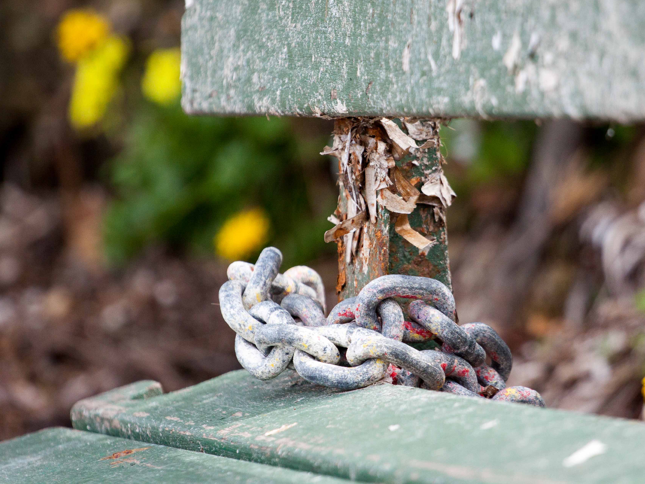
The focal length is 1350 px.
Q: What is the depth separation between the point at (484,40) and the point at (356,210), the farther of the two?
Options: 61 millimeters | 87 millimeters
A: 87 millimeters
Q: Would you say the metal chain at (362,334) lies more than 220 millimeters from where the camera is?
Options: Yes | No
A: Yes
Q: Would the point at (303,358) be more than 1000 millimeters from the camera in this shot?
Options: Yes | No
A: No
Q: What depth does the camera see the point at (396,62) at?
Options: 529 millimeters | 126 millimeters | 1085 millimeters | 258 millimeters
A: 529 millimeters
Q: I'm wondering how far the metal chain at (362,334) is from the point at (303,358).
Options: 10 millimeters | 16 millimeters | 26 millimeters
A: 26 millimeters
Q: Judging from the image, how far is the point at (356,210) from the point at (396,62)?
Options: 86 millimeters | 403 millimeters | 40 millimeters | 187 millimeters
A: 86 millimeters
